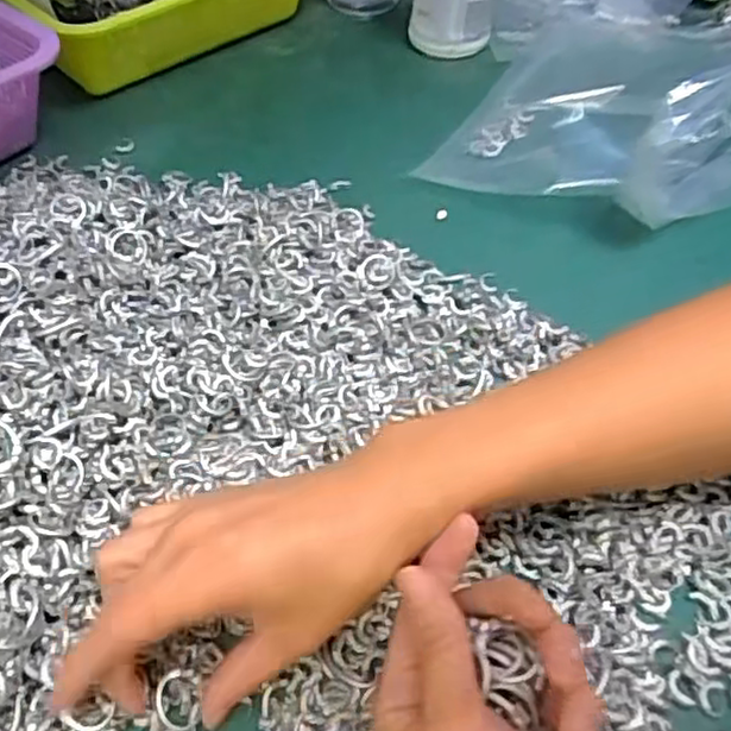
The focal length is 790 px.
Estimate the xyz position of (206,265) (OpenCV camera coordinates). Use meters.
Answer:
(-0.091, -0.057, 0.431)

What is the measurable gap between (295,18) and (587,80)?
26.3cm

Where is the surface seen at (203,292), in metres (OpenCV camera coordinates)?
(-0.091, -0.041, 0.424)

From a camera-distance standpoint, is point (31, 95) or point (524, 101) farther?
point (524, 101)

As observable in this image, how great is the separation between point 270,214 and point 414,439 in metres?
0.218

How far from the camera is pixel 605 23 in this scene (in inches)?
27.39

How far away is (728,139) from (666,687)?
1.229 ft

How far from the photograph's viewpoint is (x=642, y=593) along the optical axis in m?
0.365

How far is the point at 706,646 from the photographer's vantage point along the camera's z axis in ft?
1.163

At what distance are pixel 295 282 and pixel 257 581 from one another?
212 millimetres

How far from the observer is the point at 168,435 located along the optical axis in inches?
14.61

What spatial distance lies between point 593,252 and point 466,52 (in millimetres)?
233

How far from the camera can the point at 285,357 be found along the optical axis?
41.0cm

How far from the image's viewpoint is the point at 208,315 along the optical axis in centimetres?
41.8

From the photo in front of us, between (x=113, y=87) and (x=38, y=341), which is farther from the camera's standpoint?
(x=113, y=87)

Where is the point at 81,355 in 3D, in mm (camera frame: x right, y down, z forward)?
(-134, -5, 352)

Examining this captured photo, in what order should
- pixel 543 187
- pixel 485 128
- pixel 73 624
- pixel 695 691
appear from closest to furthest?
pixel 73 624
pixel 695 691
pixel 543 187
pixel 485 128

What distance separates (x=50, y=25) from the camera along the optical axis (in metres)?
0.506

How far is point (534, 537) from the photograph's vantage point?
375mm

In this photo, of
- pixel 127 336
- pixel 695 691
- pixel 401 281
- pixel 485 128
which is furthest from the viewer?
pixel 485 128

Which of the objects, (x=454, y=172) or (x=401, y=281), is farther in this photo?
(x=454, y=172)

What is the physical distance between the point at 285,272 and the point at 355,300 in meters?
0.043

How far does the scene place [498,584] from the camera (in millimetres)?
282
